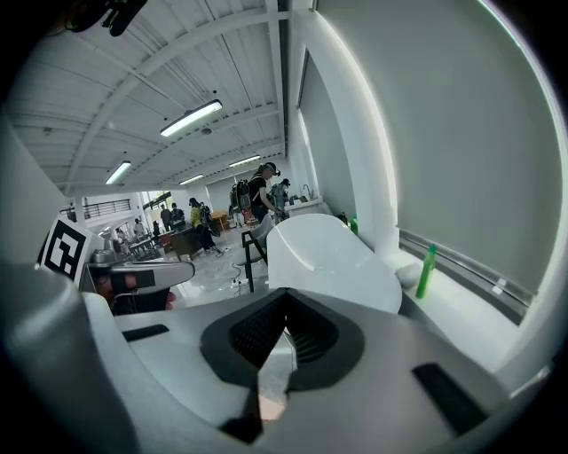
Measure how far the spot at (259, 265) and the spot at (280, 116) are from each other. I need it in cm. 305.8 centimetres
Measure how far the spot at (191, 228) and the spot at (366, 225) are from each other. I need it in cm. 359.5 centimetres
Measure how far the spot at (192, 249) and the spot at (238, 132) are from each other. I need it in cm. 312.6 centimetres
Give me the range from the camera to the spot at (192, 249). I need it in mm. 2853 millimetres
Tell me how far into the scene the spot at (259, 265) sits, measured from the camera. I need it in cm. 203.9 centimetres
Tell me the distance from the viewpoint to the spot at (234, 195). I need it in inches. 70.2 inches
